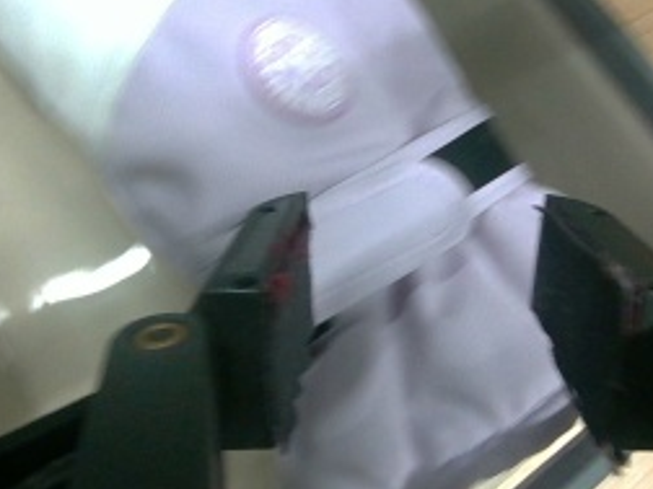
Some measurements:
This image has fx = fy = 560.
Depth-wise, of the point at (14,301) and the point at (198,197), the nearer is the point at (198,197).
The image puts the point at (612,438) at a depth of 7.6 cm.
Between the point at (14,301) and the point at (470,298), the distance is 14.9 cm.
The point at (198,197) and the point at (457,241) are 6.3 cm apart.
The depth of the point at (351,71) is 14.9 cm.
